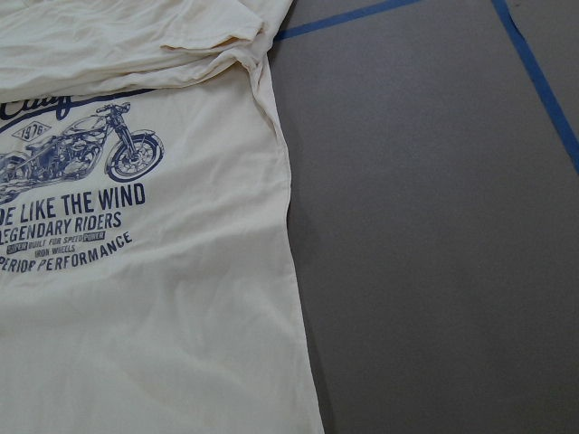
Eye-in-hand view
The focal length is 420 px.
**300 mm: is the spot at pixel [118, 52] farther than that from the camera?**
Yes.

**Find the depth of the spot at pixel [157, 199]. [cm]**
~33.0 cm.

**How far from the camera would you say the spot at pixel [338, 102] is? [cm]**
~33.6 cm.

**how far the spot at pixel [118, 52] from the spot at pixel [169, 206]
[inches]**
~7.1 in.

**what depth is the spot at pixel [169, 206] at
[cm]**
~32.7 cm.

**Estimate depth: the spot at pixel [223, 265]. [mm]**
~299 mm.

